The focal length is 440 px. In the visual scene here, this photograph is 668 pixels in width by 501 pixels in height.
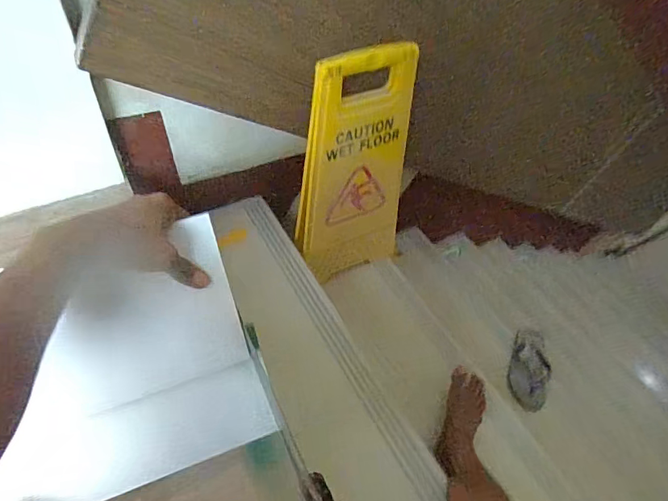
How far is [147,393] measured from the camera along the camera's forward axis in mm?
461

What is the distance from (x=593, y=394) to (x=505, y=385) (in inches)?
8.65

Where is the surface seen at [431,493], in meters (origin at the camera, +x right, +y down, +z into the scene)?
(0.157, 0.392, 0.715)

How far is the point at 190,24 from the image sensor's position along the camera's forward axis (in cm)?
75.9

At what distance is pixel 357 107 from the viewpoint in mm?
855

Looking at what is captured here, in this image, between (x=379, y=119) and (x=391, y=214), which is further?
(x=391, y=214)

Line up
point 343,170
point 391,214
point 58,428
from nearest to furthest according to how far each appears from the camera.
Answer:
point 58,428 → point 343,170 → point 391,214

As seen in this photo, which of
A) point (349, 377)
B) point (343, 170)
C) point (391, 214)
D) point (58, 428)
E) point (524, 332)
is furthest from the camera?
point (524, 332)

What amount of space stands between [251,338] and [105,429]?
173 millimetres

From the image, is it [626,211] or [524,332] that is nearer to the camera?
[626,211]

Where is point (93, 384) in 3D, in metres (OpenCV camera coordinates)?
(-0.237, 0.132, 0.437)

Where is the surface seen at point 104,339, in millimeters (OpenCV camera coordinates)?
(-218, 85, 421)

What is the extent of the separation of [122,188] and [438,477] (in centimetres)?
79.2

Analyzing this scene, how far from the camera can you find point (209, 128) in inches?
38.14

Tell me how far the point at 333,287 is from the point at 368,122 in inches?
18.47

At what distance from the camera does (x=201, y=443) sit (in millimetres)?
491

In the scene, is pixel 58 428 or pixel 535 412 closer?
pixel 58 428

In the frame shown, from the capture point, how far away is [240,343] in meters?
0.468

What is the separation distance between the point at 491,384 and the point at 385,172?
2.319 ft

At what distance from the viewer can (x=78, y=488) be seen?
17.90 inches

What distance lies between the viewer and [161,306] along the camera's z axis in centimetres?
43.1

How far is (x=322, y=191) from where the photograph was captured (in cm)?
94.9

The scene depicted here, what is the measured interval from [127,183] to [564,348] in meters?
1.159
